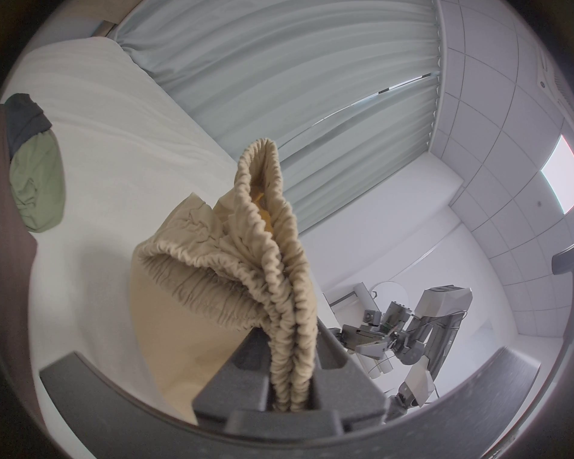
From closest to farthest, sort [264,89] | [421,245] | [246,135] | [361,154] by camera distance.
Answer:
1. [264,89]
2. [246,135]
3. [361,154]
4. [421,245]

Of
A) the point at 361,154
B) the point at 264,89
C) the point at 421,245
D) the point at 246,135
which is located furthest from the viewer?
the point at 421,245

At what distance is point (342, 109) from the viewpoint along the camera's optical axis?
1058mm

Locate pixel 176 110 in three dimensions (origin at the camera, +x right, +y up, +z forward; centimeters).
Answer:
(-57.6, 62.4, 58.4)

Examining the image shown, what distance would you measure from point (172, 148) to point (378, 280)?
9.223 ft

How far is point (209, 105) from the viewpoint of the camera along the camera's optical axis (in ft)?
2.491

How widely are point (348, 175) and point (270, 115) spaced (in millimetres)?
1171

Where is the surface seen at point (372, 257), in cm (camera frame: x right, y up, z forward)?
(123.0, -40.3, 206.6)

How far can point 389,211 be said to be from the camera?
2.023 meters

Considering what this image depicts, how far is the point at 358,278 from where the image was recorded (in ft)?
7.576

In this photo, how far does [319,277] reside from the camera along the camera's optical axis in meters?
2.158

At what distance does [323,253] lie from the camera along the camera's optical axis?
7.221 ft

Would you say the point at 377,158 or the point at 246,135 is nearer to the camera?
the point at 246,135

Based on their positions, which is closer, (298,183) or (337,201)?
(298,183)

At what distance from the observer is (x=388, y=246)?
2007 mm

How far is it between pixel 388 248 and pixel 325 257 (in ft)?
3.087

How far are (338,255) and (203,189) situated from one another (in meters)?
2.027

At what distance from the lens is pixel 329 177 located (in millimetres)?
1662

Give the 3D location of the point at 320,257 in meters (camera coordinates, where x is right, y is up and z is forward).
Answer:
(0.487, -0.401, 2.200)

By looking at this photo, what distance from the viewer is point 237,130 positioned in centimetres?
96.1

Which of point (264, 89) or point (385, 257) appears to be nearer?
point (264, 89)

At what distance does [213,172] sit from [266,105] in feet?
2.180

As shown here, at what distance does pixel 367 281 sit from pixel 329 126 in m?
2.231
